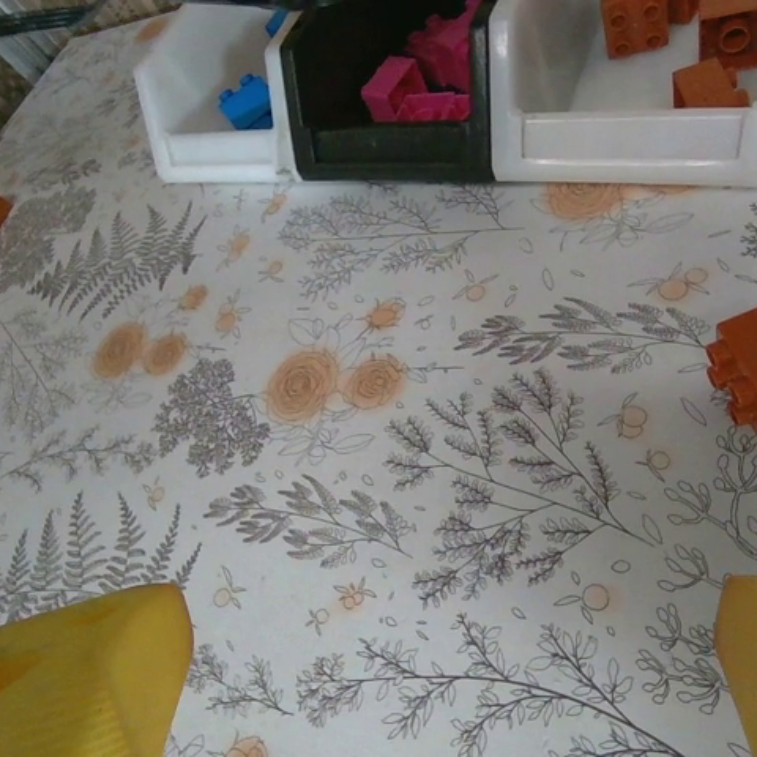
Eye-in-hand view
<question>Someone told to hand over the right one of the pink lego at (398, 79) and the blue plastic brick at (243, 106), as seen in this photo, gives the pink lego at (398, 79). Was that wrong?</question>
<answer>No</answer>
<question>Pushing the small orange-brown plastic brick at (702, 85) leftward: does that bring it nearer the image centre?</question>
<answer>Yes</answer>
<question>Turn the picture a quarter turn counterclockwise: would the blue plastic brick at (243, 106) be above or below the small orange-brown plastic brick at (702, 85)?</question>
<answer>Below</answer>
